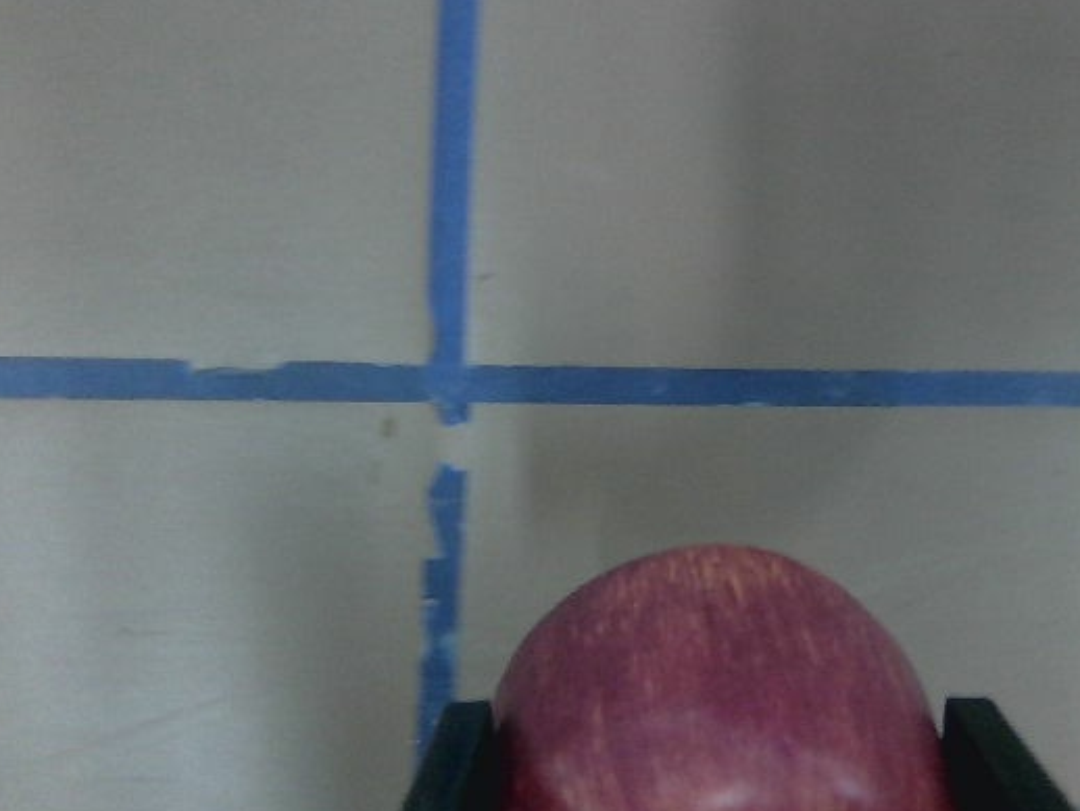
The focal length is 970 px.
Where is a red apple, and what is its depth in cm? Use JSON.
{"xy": [720, 728], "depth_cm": 13.3}
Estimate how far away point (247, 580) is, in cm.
24.8
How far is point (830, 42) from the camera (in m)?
0.25
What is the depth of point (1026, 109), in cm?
26.2
